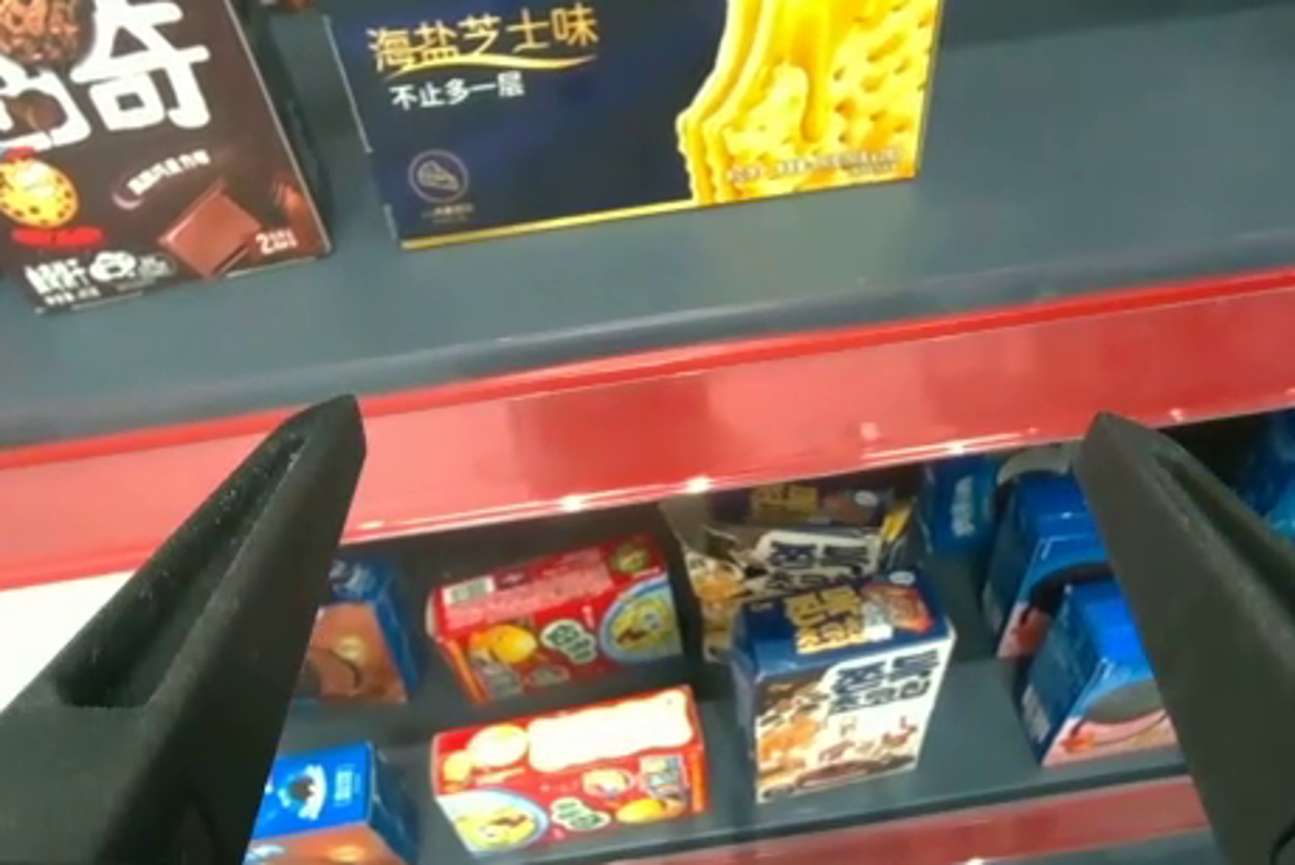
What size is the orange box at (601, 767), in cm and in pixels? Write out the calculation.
True size ~ 14.4 cm
Endpoints: (437, 799), (703, 748)
Apparent size = sqrt((703 - 437)**2 + (799 - 748)**2) = 271 px
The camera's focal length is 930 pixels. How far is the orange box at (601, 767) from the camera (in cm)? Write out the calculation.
Depth = focal length * true size / apparent size = 930 * 14.4 / 271 = 49.4 cm
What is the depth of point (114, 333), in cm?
26.9
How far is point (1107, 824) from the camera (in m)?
0.56
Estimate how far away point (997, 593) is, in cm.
59.0
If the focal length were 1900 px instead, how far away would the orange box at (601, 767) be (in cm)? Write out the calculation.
Depth = focal length * true size / apparent size = 1900 * 14.4 / 271 = 101.0 cm
